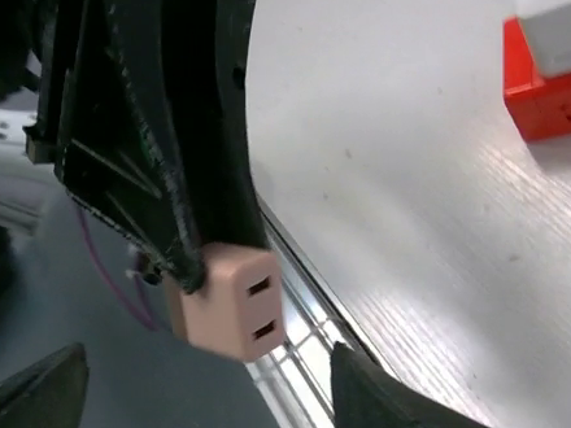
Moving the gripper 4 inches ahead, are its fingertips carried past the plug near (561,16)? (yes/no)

no

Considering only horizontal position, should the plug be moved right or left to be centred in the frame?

left

